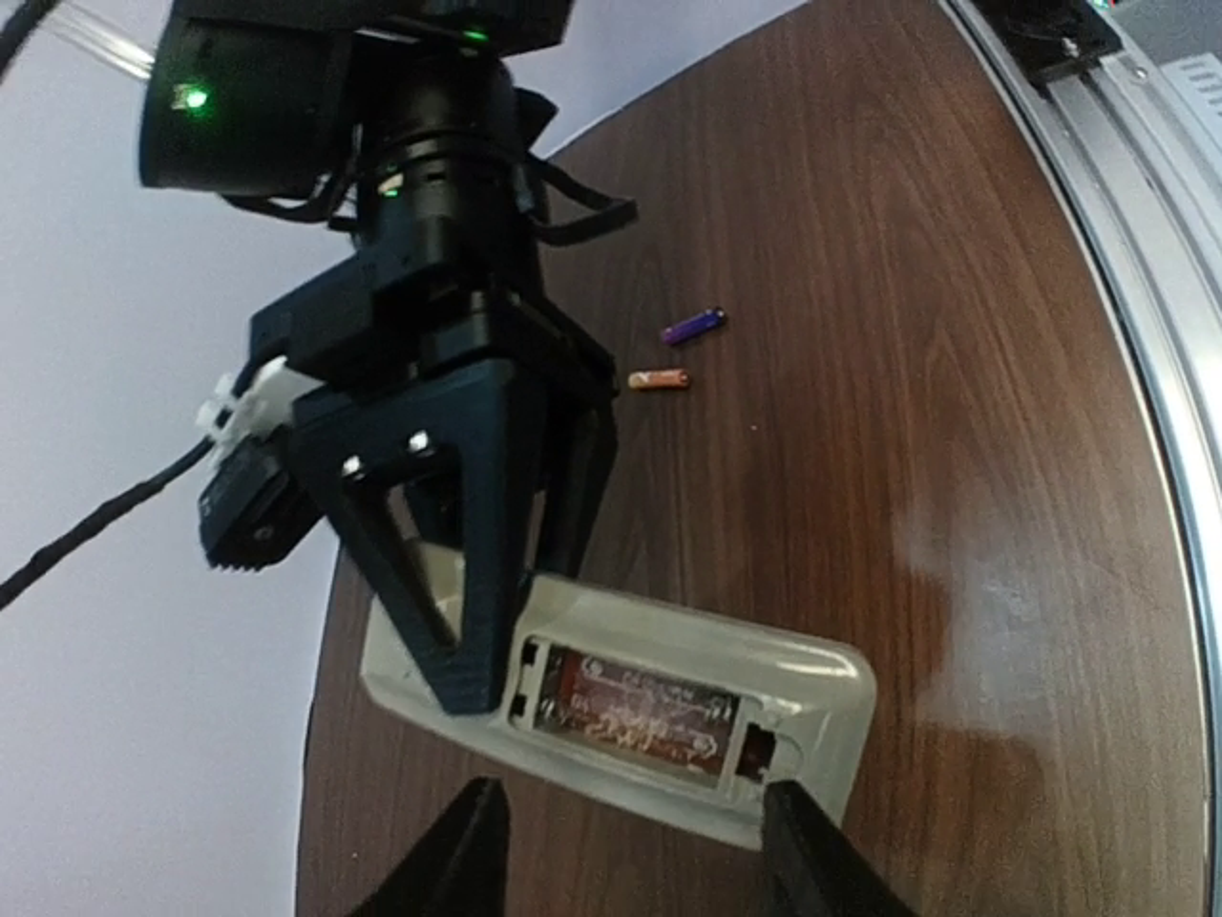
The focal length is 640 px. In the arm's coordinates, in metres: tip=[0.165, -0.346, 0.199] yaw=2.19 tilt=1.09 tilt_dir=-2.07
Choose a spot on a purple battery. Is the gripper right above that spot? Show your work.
Purple battery: pixel (711, 319)
Going straight down, the gripper lands at: (933, 785)
Gap right in the picture ≈ -0.084 m
Gap up in the picture ≈ 0.273 m
Picture right, in the arm's axes = (cos(yaw), sin(yaw)) = (cos(2.19), sin(2.19)) = (-0.580, 0.814)
Picture up, in the arm's axes = (-sin(yaw), cos(yaw)) = (-0.814, -0.580)
Move = gap right * picture right + gap up * picture up = -0.084 * (-0.580, 0.814) + 0.273 * (-0.814, -0.580) = (-0.174, -0.227) m
Target = tip + move = (0.165, -0.346) + (-0.174, -0.227) = (-0.009, -0.573) m
Distance to move = sqrt((-0.174)^2 + (-0.227)^2) = 0.286 m
Lined up (within 0.02 m)? 0.286 >= 0.02, so no
